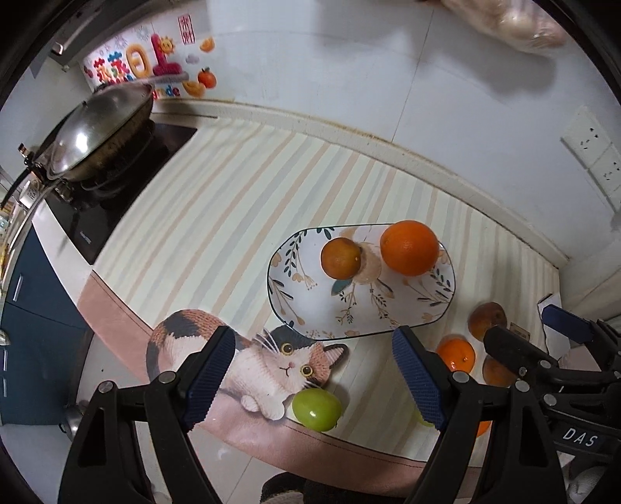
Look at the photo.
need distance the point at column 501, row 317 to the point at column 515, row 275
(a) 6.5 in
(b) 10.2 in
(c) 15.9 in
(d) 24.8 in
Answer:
a
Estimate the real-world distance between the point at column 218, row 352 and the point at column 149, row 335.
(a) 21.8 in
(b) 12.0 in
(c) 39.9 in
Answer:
b
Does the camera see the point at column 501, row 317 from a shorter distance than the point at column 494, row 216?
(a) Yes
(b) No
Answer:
a
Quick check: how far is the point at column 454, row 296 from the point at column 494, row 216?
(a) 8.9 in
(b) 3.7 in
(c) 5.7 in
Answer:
a
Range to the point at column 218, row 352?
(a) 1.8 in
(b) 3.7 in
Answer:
b
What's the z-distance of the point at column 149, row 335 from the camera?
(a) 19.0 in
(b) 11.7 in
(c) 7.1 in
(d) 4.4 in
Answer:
b
